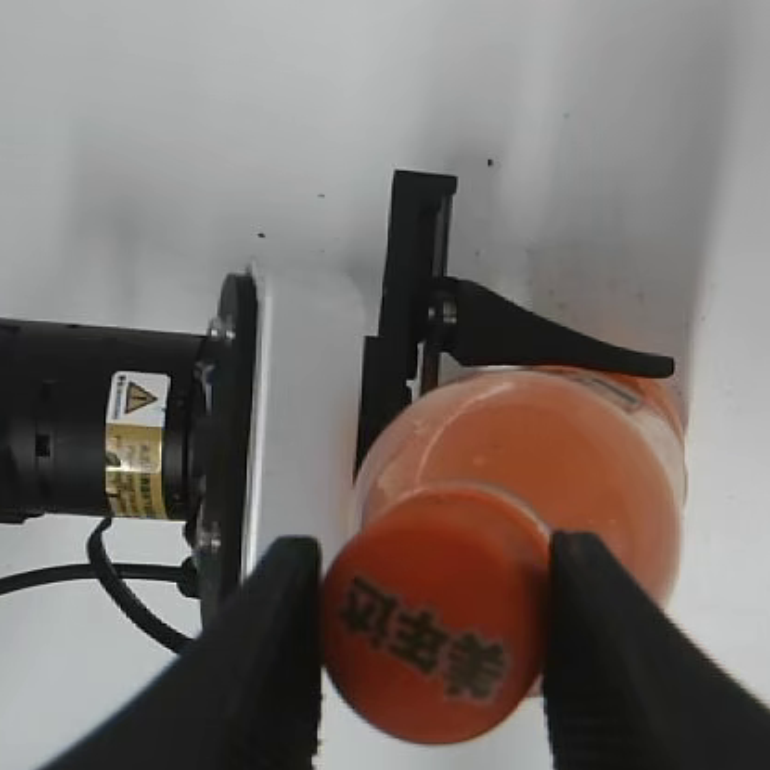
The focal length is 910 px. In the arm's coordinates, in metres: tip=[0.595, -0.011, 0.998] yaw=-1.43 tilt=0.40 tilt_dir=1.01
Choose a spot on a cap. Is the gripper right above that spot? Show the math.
Cap: pixel (435, 637)
Going straight down, the gripper lands at: (439, 603)
Error right in the picture ≈ 0.004 m
Error up in the picture ≈ 0.001 m
Picture right, in the arm's axes = (cos(yaw), sin(yaw)) = (cos(-1.43), sin(-1.43)) = (0.140, -0.990)
Picture up, in the arm's axes = (-sin(yaw), cos(yaw)) = (0.990, 0.140)
Move = error right * picture right + error up * picture up = 0.004 * (0.140, -0.990) + 0.001 * (0.990, 0.140) = (0.002, -0.004) m
Target = tip + move = (0.595, -0.011) + (0.002, -0.004) = (0.597, -0.015) m
Length of the move = sqrt(0.002^2 + (-0.004)^2) = 0.004 m
Lined up (within 0.02 m)? 0.004 < 0.02, so yes
